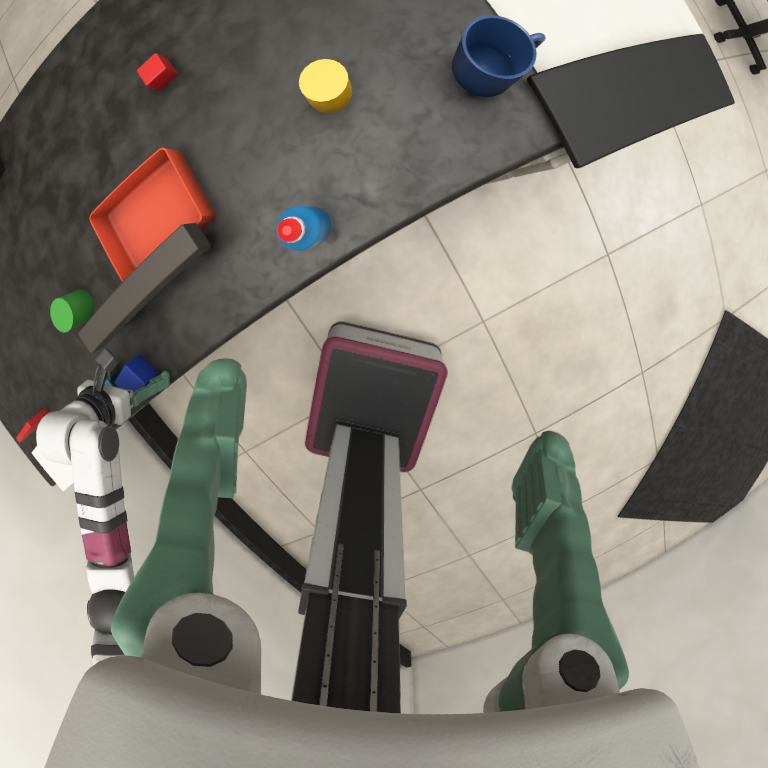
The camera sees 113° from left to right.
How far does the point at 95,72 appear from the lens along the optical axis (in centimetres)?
36.3

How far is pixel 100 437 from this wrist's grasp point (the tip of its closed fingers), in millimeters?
417

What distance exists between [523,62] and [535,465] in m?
0.50

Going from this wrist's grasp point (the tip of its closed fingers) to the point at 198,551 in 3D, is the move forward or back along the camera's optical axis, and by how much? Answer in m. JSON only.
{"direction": "back", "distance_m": 0.073}

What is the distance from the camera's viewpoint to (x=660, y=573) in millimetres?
1856

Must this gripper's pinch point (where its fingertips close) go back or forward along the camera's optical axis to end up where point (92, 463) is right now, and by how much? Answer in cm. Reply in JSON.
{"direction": "forward", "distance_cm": 23.0}

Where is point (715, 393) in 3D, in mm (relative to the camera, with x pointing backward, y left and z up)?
(-1432, -1639, -47)

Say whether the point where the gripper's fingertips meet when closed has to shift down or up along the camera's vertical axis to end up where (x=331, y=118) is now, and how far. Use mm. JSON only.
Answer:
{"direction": "up", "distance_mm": 372}

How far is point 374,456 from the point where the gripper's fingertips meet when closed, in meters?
0.99

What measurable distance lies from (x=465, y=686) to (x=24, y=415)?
8.925 feet

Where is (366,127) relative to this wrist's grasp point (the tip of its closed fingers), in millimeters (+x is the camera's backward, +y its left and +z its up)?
(-305, 25, 358)

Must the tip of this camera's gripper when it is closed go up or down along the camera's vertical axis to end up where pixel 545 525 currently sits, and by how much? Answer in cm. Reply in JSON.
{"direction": "down", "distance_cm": 2.5}

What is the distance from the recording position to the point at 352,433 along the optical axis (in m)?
1.19

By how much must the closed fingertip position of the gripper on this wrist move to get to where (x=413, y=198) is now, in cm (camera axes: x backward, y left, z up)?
(-34.8, -3.8, 26.6)

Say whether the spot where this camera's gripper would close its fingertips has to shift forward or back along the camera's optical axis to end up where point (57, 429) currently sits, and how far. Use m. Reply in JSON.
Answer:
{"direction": "forward", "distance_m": 0.225}

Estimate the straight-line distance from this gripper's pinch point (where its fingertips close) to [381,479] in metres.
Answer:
0.92

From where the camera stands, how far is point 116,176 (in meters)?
0.45

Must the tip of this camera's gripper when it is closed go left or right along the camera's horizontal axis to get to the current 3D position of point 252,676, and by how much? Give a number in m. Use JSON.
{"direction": "left", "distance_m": 0.020}

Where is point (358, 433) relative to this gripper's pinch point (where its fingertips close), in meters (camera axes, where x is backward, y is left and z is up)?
(-1.061, 0.081, -0.137)

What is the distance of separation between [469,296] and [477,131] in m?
0.87
